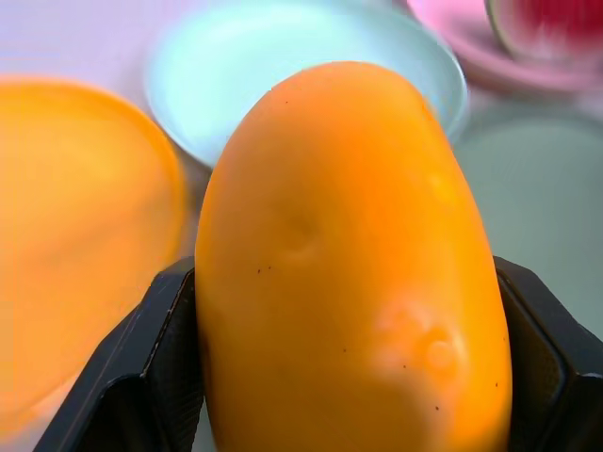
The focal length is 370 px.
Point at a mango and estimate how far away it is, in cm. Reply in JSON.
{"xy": [349, 274], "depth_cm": 5.9}
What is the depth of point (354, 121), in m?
0.067
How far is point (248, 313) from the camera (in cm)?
6.4
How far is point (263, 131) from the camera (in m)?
0.073
